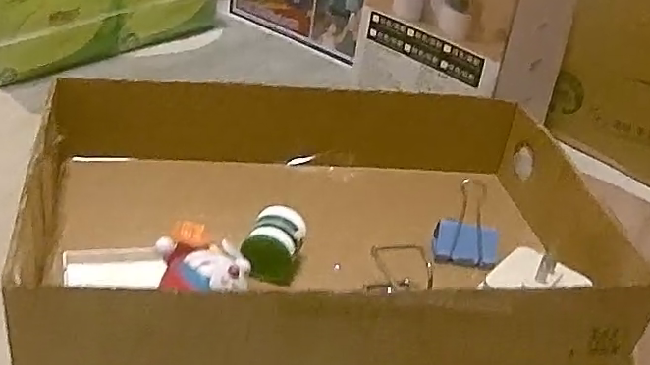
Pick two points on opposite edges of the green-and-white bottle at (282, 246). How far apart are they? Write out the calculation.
Real size ≈ 3.3 cm
Edge pixels: (247, 233), (303, 255)
Size in pixels = sqrt((303 - 247)^2 + (255 - 233)^2) = 60 px
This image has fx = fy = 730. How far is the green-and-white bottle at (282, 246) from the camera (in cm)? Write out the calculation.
Distance = focal length * real size / size in pixels = 730 * 3.3 / 60 = 40.1 cm
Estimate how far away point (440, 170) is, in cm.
52.2
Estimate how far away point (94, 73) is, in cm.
61.4
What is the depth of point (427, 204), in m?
0.487
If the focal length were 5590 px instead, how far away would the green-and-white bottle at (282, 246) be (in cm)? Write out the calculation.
Distance = focal length * real size / size in pixels = 5590 * 3.3 / 60 = 307.4 cm
